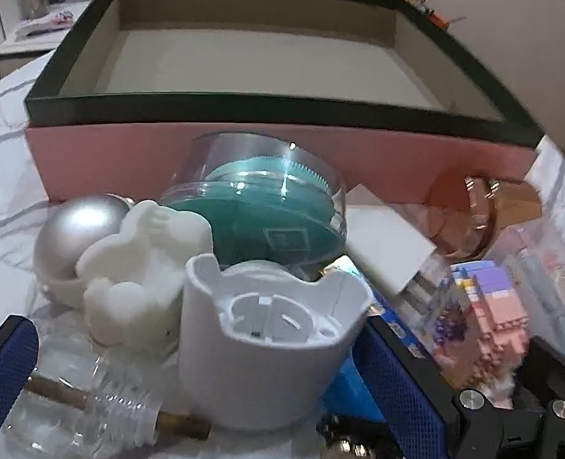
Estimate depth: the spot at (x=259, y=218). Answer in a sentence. The spot at (x=259, y=218) appears at a camera distance of 135 millimeters.
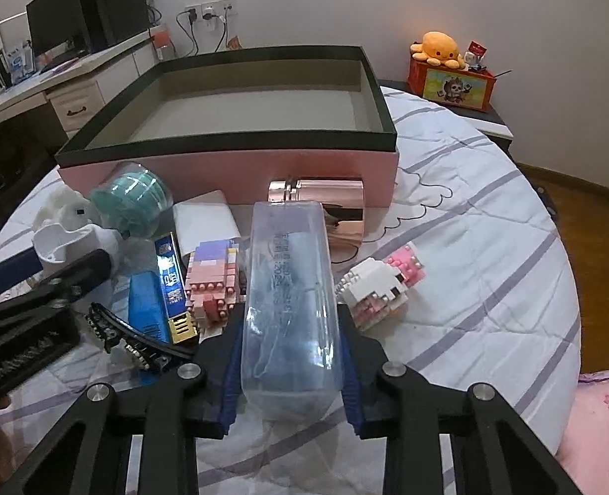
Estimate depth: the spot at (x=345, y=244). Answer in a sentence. The spot at (x=345, y=244) appears at a camera distance of 183 millimeters.
